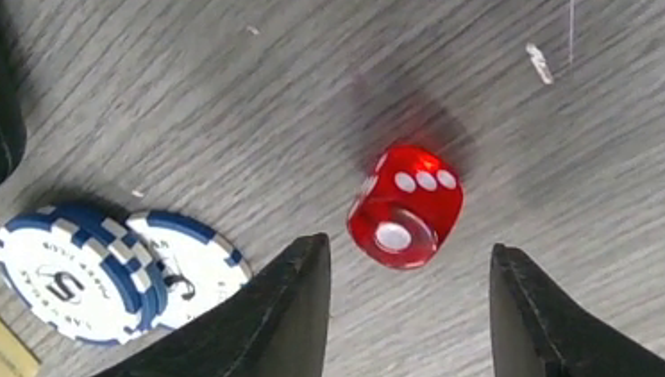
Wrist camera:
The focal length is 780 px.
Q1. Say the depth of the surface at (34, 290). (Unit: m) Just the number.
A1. 0.203

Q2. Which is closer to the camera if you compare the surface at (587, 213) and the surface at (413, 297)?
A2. surface at (587, 213)

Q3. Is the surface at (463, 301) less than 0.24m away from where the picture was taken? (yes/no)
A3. yes

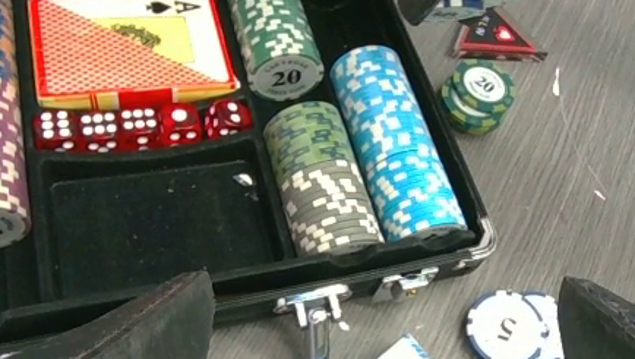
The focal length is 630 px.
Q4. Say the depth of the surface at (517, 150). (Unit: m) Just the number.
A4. 0.380

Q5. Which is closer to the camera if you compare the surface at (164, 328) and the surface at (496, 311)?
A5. surface at (164, 328)

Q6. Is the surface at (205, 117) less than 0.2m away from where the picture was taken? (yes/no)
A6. no

